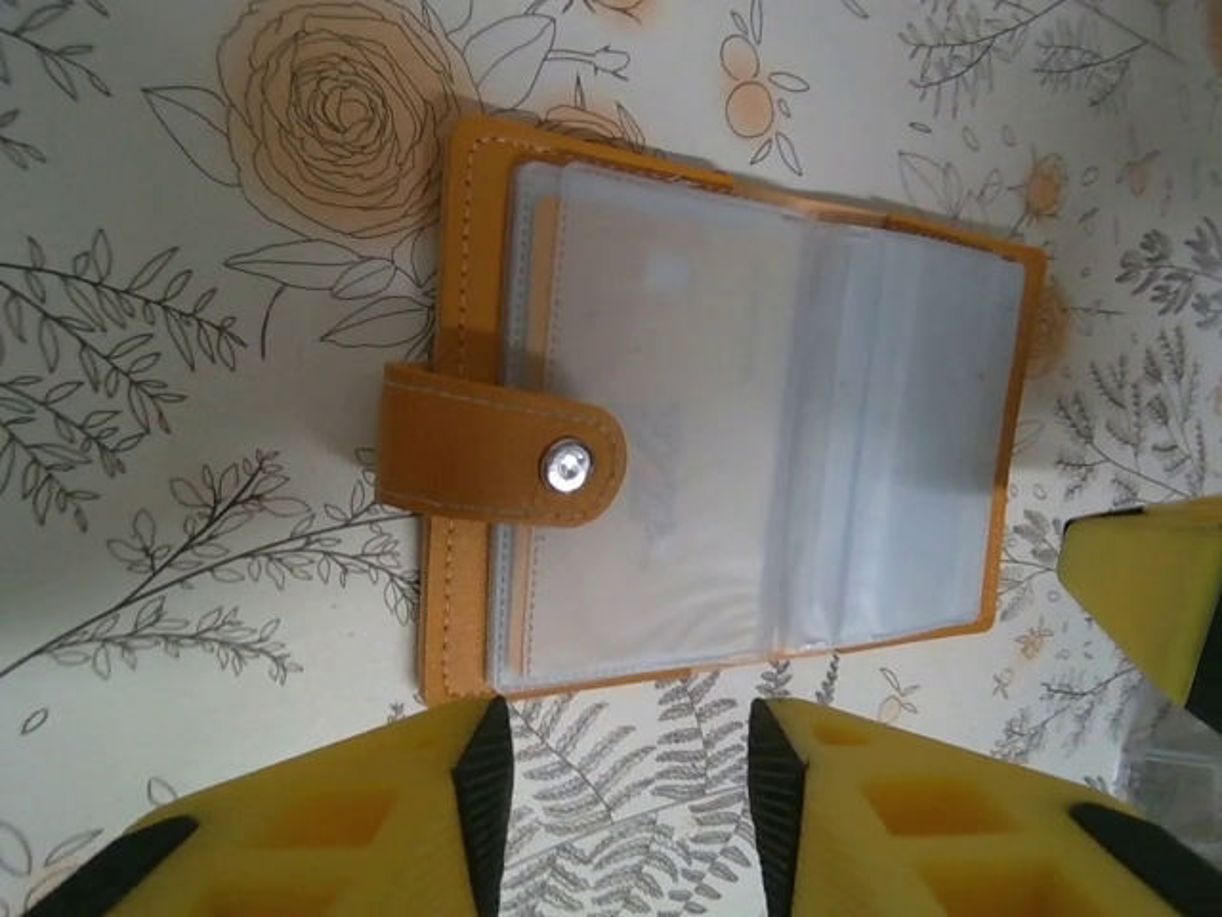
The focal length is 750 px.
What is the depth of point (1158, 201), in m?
0.234
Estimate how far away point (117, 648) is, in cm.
11.2
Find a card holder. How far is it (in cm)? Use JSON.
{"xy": [799, 363], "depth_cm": 15.7}
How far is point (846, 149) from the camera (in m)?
0.169
